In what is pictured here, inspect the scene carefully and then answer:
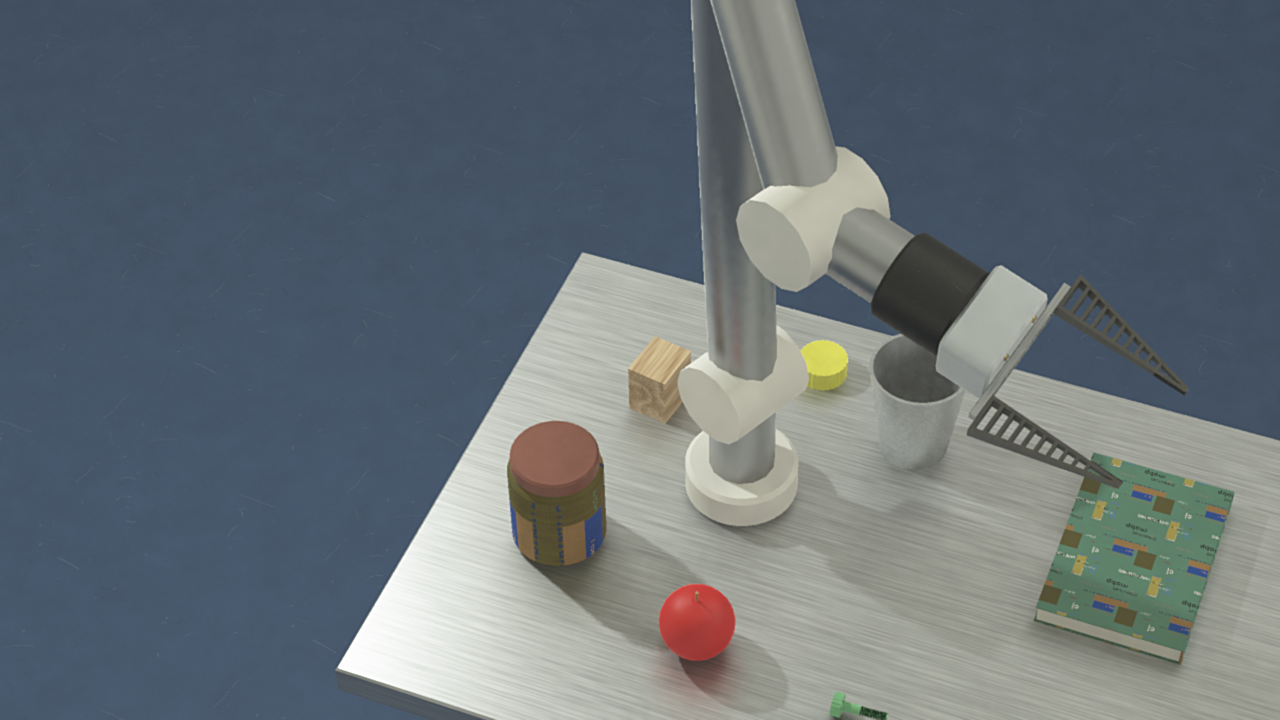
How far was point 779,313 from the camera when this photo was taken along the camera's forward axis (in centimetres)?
231.6

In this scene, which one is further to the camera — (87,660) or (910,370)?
(87,660)

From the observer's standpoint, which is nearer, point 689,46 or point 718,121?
point 718,121

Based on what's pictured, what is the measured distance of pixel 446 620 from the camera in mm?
2083

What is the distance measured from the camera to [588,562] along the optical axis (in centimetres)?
212.2

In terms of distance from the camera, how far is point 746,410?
6.690ft

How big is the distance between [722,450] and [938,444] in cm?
19.3

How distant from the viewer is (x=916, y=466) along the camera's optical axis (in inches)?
85.86

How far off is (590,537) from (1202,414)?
4.937 ft

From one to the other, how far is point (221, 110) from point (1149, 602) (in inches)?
84.22

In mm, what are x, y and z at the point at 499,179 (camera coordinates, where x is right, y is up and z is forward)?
(-206, 264, 3721)

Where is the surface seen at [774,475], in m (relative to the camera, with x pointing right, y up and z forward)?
(0.113, -0.097, 2.138)

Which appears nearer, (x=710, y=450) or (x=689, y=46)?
(x=710, y=450)

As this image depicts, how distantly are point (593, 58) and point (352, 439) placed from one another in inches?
32.83

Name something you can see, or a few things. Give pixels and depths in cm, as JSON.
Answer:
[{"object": "jar", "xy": [556, 493], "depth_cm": 205.0}, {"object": "cap", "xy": [825, 364], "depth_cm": 224.6}]

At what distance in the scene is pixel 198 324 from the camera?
3530 mm

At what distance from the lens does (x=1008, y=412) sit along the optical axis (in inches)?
67.69

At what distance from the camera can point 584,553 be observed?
2111 mm
